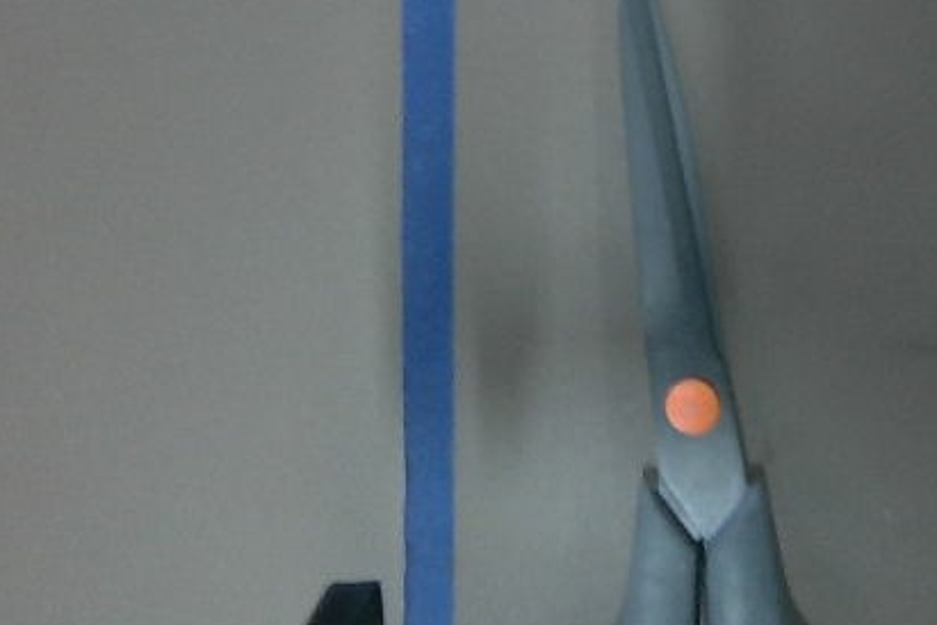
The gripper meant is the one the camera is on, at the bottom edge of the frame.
Does pointing the jaws straight at the scissors require an upward or a downward shift in the gripper camera image?
up
